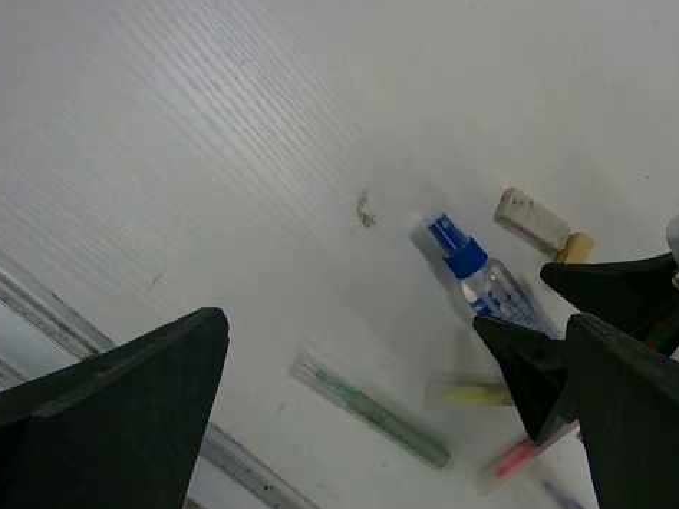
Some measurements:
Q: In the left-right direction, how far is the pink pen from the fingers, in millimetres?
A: Best guess: 73 millimetres to the right.
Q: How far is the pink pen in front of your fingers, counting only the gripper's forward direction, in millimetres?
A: Approx. 50 millimetres.
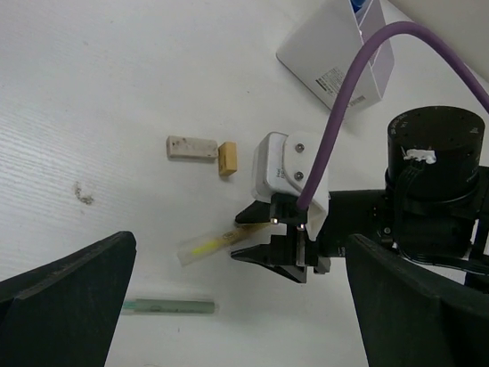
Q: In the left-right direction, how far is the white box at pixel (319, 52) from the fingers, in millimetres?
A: Best guess: 90 millimetres to the right.
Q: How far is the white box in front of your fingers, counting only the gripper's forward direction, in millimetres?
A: Approx. 343 millimetres.
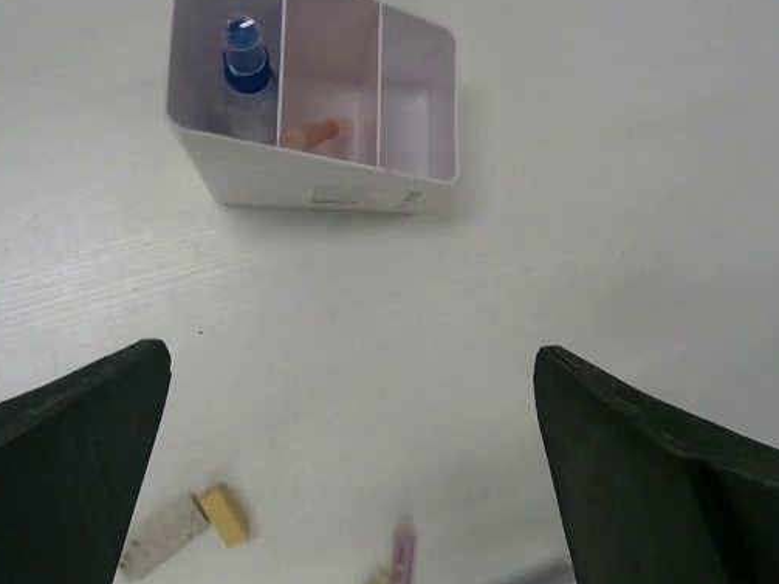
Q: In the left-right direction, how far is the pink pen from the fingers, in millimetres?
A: Best guess: 27 millimetres to the right.
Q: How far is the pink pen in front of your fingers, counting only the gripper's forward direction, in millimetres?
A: Approx. 32 millimetres.
